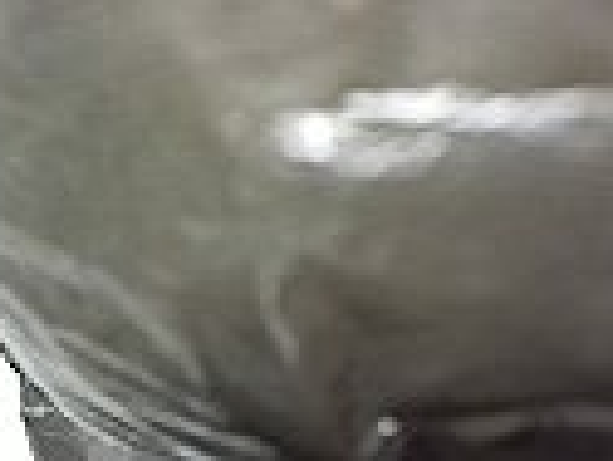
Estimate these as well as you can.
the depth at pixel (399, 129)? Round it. Depth: 10 cm.
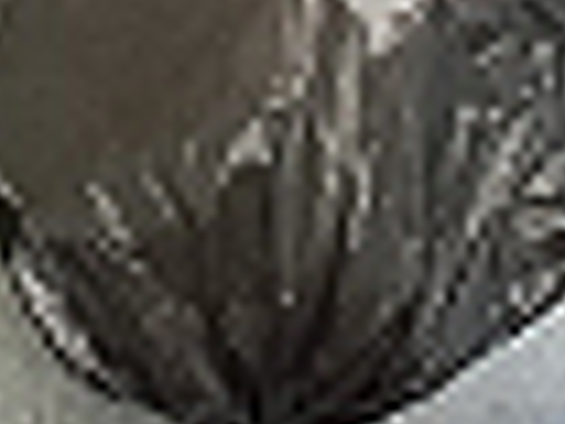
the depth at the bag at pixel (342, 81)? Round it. Depth: 28 cm.
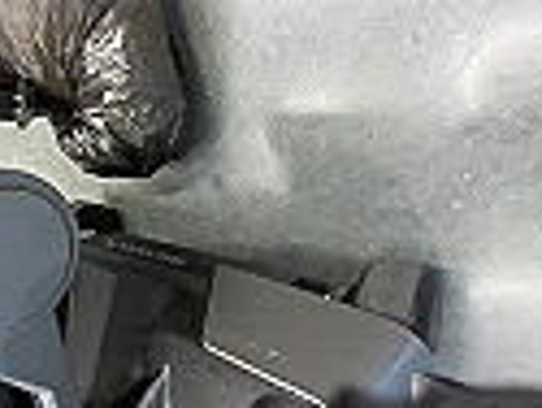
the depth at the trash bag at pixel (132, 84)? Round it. Depth: 49 cm.
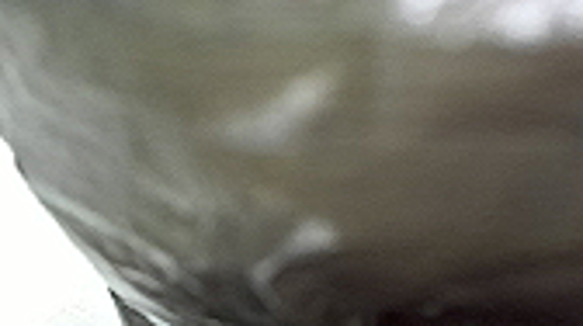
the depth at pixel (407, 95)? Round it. Depth: 10 cm.
